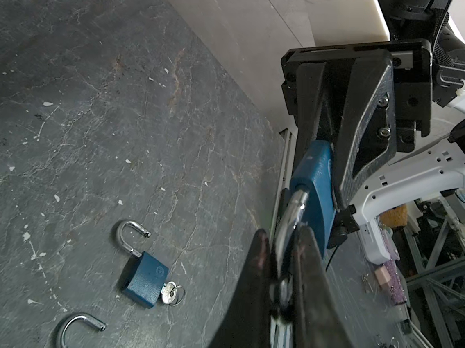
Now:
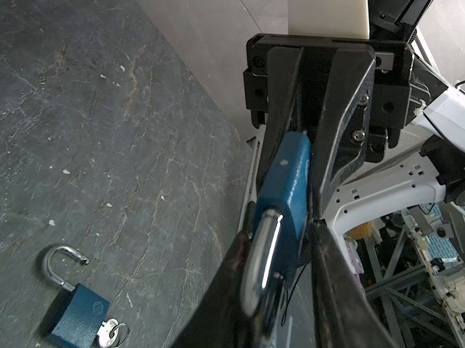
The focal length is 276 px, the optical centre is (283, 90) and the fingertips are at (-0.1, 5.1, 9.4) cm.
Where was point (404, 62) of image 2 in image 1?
[423, 60]
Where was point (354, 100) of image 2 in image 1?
[371, 104]
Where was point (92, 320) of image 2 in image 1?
[156, 281]
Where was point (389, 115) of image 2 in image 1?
[414, 109]
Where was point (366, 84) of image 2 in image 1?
[383, 88]
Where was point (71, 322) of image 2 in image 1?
[141, 280]
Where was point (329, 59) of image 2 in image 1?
[349, 68]
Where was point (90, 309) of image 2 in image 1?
[154, 272]
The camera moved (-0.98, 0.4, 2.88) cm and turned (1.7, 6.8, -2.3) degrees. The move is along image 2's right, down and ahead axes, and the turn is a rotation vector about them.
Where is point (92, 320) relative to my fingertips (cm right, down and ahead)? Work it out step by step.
In image 1: (156, 281)
Lens distortion: small, but non-square pixels can throw off triangulation
Depth ≈ 23.7 cm
Right of the camera ≈ -16.5 cm
Down from the camera ≈ 18.6 cm
Offset = (right, down, depth) - fingertips = (-16.5, 18.6, 23.7) - (-0.1, 5.1, 9.4) = (-16.4, 13.5, 14.3) cm
Would the fingertips close on that exact spot? no
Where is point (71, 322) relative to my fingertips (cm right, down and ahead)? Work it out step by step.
In image 1: (141, 280)
Lens distortion: small
With the camera's turn undone = (141, 280) rotated by (-1.7, -6.8, 2.3) degrees = (84, 300)
Disparity in y = 300 - 322 = -22 px
Pixels from centre = 300 - 90 = 210 px
Depth = (focal length · move down - pixels from centre · move ahead) / disparity = (276 · 0.4 - 210 · 2.88) / (-22) = (110.4 - 604.8) / (-22) = -494.4 / (-22) = 22.5 cm
Right of the camera ≈ -17.3 cm
Down from the camera ≈ 17.7 cm
Offset = (right, down, depth) - fingertips = (-17.3, 17.7, 22.5) - (-0.1, 5.1, 9.4) = (-17.2, 12.6, 13.1) cm
Would the fingertips close on that exact spot? no
